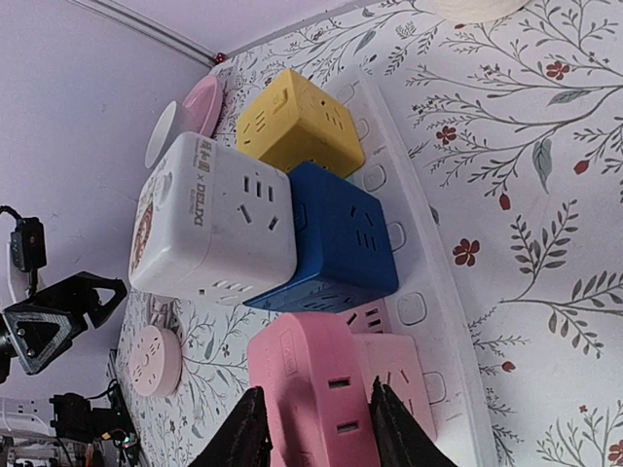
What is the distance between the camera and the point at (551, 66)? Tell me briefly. About 15.4cm from the camera.
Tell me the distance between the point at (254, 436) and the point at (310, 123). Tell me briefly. Around 15.4cm, point to point.
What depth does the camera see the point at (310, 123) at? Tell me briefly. I'd estimate 17.7cm.
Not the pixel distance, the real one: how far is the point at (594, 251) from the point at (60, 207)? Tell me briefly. Close to 78.5cm.
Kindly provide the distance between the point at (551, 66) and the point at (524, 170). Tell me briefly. Somewhere around 7.7cm.
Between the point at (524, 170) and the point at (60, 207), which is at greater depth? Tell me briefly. the point at (60, 207)
